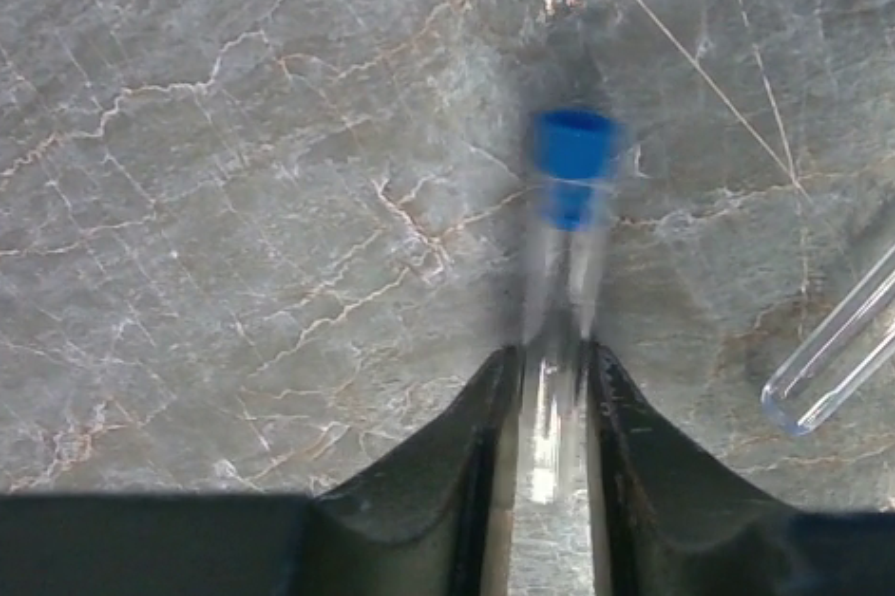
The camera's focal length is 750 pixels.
(1) Give me the longest visible dimension of the blue cap at (576, 141). A rough figure will do. Reply in plain English.
Solution: It measures roughly 2 cm.
(2) Give the depth of the blue cap at (576, 141) relative to the camera. A rough figure will do. Reply in plain English.
Solution: Around 12 cm.
